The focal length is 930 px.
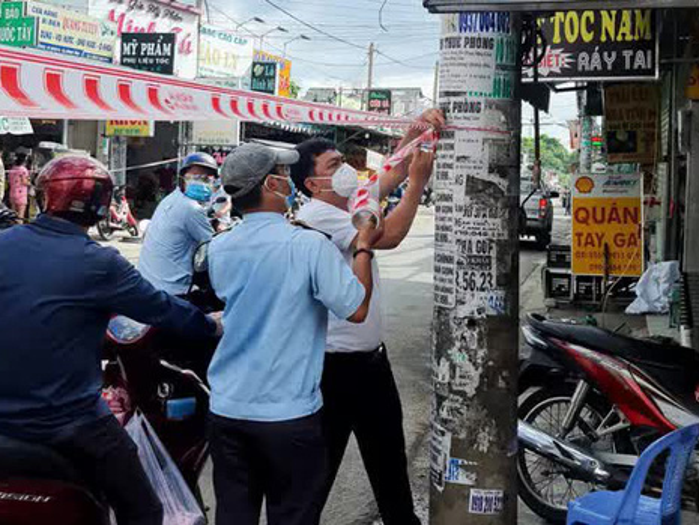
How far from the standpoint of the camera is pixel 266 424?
3.13 m

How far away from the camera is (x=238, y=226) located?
339 centimetres

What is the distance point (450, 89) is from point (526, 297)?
11.8 meters

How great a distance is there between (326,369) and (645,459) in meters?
1.34

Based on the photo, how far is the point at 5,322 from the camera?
9.92 ft

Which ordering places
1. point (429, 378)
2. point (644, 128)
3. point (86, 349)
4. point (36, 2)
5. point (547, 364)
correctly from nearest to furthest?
point (86, 349) → point (547, 364) → point (429, 378) → point (644, 128) → point (36, 2)

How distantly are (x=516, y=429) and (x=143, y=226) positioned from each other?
7782 millimetres

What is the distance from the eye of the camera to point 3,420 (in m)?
3.06

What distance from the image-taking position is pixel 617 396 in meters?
4.53

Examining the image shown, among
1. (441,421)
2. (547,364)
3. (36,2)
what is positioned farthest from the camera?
(36,2)

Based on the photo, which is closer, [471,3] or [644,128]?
[471,3]

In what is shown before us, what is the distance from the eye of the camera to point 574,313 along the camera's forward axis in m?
11.9

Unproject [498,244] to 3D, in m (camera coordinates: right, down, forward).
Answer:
(0.59, -0.07, 3.73)

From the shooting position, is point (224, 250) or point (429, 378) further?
point (429, 378)

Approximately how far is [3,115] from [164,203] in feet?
13.1

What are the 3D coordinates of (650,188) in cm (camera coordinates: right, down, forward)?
(425, -104, 1334)

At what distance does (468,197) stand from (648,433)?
5.23ft

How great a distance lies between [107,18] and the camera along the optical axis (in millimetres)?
23871

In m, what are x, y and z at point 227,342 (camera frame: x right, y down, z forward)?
(-0.43, 0.28, 3.27)

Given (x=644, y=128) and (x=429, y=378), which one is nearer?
(x=429, y=378)

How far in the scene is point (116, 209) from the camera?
21.2 meters

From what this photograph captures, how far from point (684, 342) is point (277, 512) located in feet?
17.6

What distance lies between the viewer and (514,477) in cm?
386
